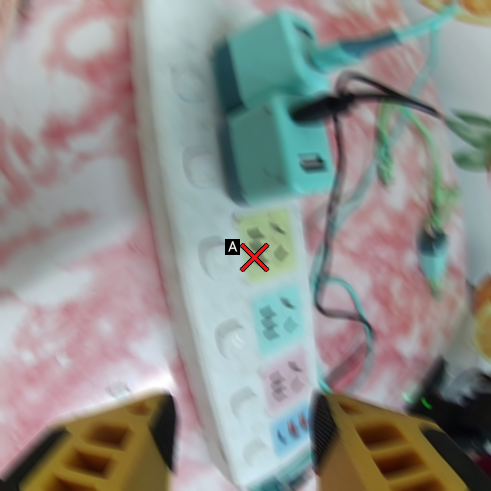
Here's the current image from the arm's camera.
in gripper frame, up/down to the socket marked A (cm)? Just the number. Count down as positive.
-0.5
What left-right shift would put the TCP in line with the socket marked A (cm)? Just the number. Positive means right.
1.5
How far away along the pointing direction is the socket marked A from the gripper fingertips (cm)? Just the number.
7.9
